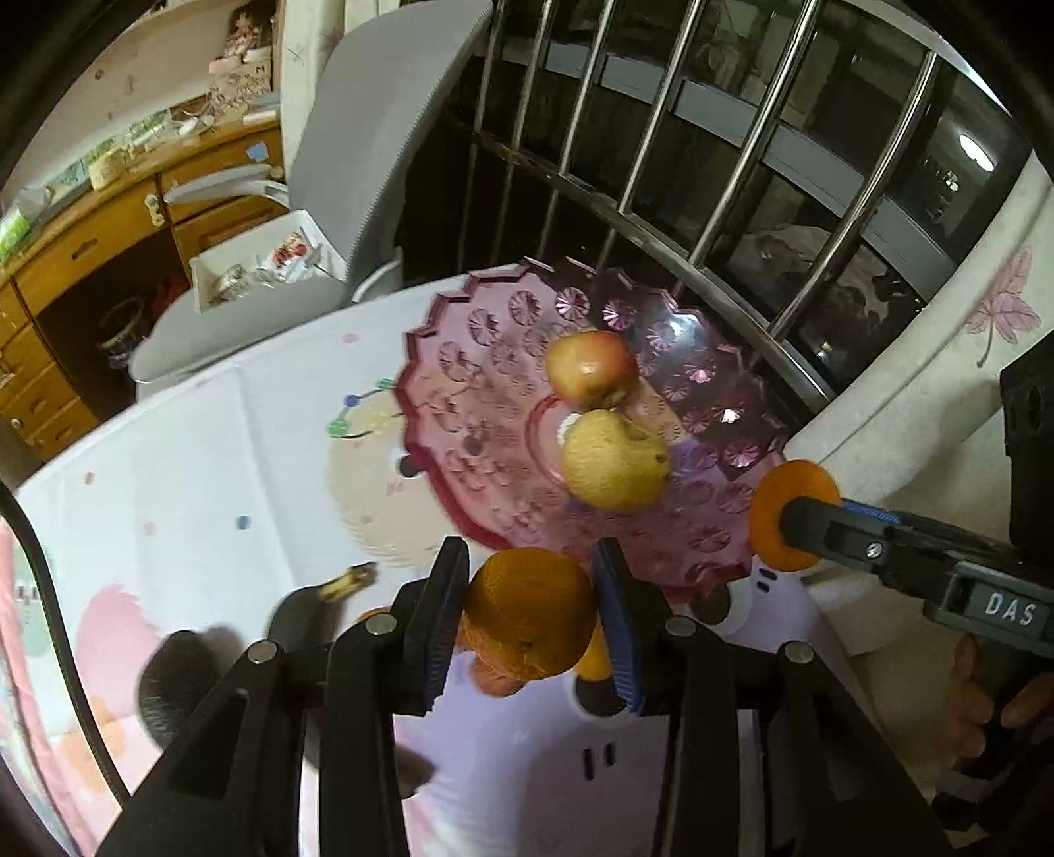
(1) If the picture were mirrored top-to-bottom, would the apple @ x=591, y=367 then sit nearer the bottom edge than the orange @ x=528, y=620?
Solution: yes
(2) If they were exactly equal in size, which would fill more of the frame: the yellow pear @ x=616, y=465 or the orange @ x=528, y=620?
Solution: the orange
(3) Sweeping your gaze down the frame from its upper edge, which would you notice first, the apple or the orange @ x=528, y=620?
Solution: the apple
